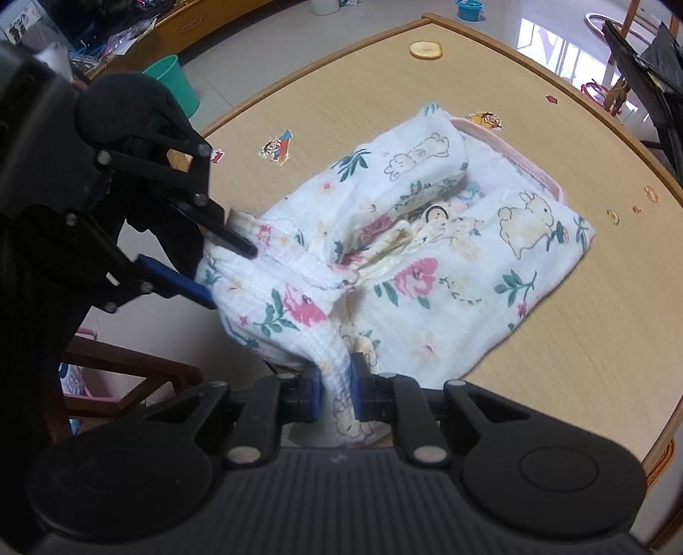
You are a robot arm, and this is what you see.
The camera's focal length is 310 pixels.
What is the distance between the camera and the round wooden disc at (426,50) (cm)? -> Roughly 28.1cm.
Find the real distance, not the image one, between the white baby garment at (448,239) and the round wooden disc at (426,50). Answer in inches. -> Roughly 10.5in.
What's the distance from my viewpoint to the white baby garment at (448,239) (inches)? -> Roughly 7.1in.
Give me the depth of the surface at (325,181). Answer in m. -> Roughly 0.224m.
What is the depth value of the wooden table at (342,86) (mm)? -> Roughly 285mm.
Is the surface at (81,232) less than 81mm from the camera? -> No.
